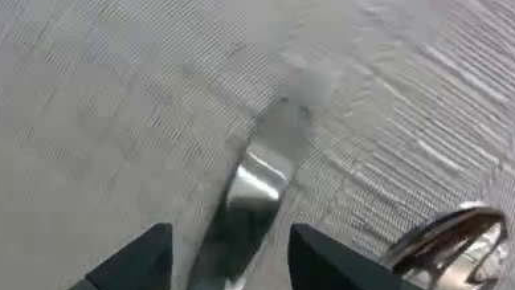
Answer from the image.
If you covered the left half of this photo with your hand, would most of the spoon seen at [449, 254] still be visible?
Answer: Yes.
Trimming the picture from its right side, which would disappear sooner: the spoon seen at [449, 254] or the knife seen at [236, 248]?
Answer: The spoon.
